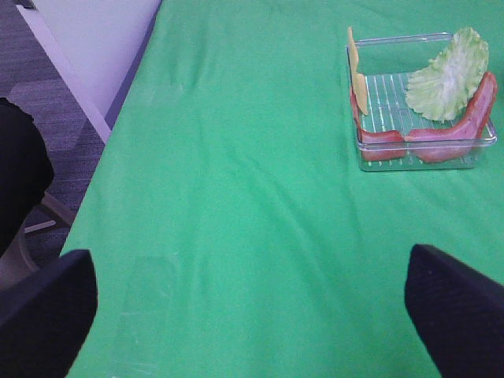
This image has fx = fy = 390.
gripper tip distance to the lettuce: 17 in
